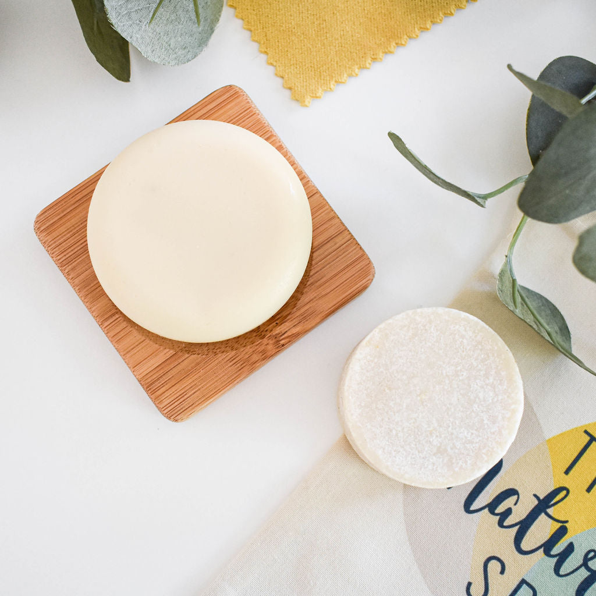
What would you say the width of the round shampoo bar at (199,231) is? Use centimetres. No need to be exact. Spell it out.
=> Seven centimetres
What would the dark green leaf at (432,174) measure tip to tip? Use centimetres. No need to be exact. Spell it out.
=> Four centimetres
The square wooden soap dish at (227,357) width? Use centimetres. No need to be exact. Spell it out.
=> Ten centimetres
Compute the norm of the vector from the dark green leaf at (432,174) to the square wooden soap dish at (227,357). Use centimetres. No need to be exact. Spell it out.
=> Ten centimetres
